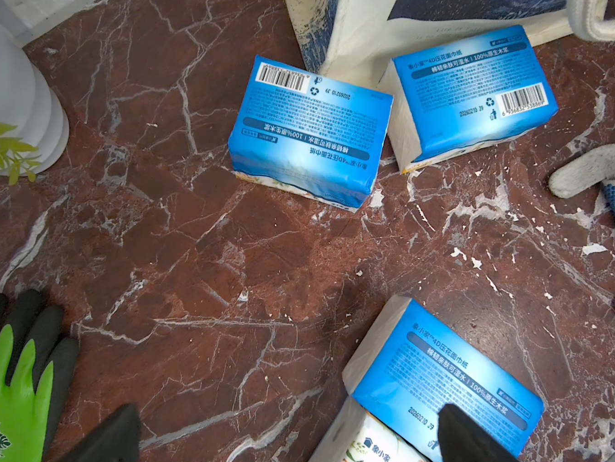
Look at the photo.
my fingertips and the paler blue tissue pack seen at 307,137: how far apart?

0.219 m

